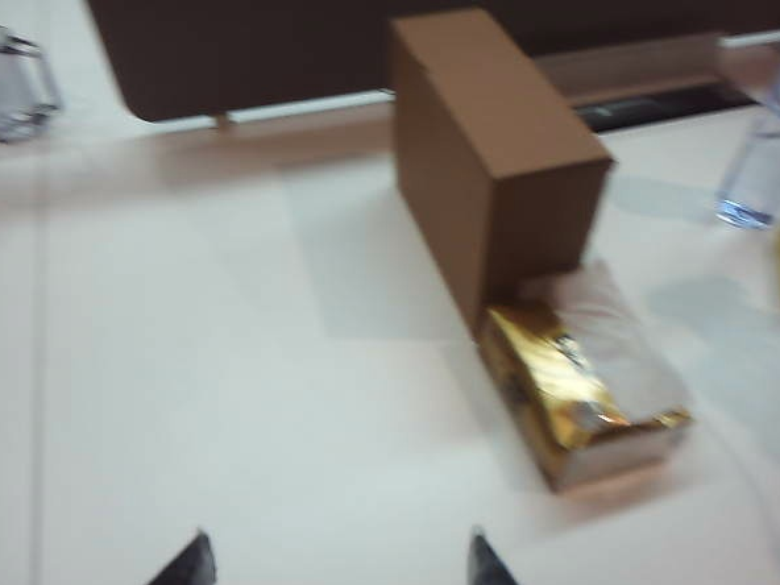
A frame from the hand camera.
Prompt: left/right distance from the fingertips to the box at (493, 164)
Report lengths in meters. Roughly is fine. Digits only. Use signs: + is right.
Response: +0.07

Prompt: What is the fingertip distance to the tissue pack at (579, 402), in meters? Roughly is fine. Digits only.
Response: 0.35

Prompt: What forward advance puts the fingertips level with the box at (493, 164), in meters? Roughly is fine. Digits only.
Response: 0.34

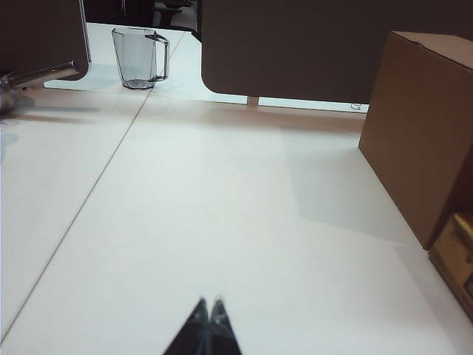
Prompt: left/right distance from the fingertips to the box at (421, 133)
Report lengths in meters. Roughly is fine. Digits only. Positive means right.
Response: +0.20

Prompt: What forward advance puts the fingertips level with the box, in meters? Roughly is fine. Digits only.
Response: 0.28

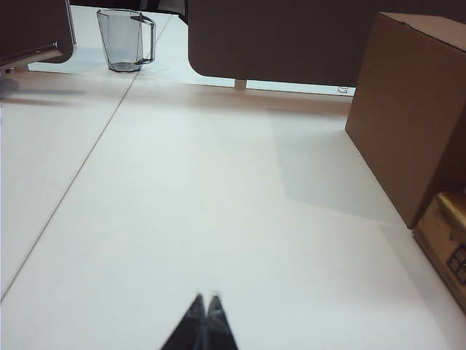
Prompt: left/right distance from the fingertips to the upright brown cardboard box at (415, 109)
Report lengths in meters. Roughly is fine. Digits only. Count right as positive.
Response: +0.19

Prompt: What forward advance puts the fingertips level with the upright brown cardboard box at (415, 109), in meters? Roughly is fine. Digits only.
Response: 0.27

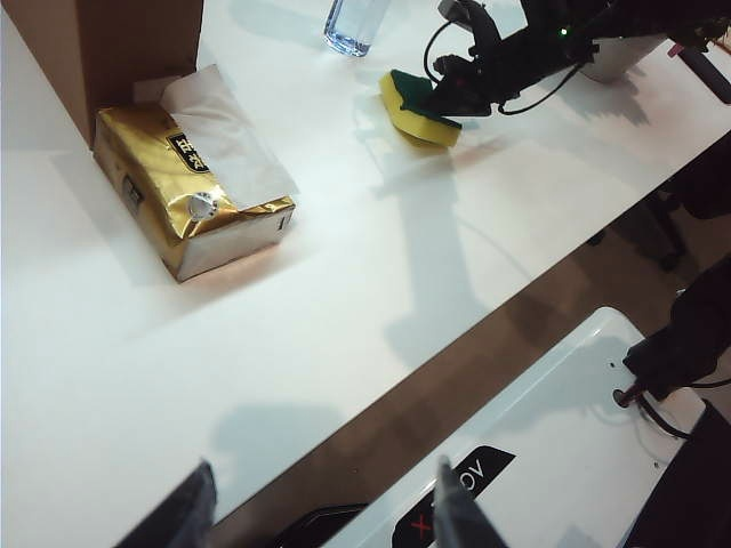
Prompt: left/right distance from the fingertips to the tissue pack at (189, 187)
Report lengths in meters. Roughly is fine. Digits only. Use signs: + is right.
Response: -0.13

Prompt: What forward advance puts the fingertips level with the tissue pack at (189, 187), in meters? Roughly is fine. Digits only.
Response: 0.30

